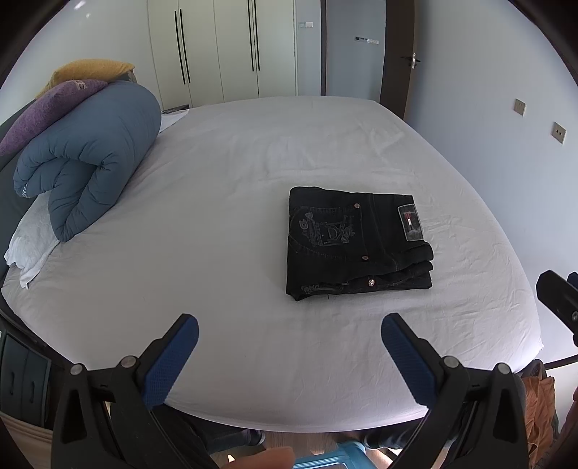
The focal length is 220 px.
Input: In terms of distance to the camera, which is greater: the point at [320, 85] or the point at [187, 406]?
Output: the point at [320, 85]
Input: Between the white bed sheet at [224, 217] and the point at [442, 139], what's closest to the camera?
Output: the white bed sheet at [224, 217]
